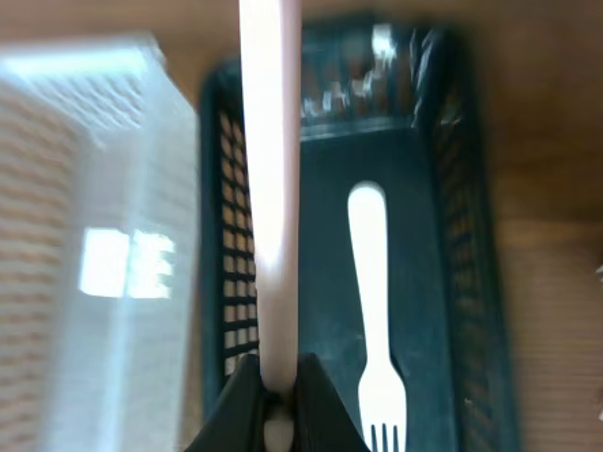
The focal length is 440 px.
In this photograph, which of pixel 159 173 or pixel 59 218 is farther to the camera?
pixel 59 218

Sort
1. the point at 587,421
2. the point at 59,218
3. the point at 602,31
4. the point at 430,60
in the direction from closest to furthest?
the point at 430,60
the point at 587,421
the point at 602,31
the point at 59,218

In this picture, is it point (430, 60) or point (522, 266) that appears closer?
point (430, 60)

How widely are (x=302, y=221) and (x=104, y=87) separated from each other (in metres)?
0.143

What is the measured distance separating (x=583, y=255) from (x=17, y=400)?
354mm

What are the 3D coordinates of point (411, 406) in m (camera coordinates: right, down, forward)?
(0.061, 0.101, 0.250)

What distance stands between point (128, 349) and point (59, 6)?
287mm

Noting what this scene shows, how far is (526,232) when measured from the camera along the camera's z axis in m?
0.258

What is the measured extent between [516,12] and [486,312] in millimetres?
199

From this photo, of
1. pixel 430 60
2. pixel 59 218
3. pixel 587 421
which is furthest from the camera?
pixel 59 218

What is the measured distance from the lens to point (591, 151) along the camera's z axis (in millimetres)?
257

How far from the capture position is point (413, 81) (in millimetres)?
237

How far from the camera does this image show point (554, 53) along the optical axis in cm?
27.0

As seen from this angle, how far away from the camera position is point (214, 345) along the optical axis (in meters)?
0.199

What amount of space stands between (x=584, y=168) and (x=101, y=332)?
0.323 m

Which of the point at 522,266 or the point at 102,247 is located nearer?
the point at 522,266

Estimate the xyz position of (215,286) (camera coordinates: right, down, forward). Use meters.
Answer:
(-0.040, 0.028, 0.204)

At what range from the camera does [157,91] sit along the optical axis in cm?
22.8

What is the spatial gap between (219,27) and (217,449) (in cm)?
31.7

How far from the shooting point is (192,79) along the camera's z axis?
31.8 cm

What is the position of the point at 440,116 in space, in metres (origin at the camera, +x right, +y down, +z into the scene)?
(0.073, -0.058, 0.237)

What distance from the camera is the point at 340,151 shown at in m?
0.283

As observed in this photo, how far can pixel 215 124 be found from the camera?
8.69 inches
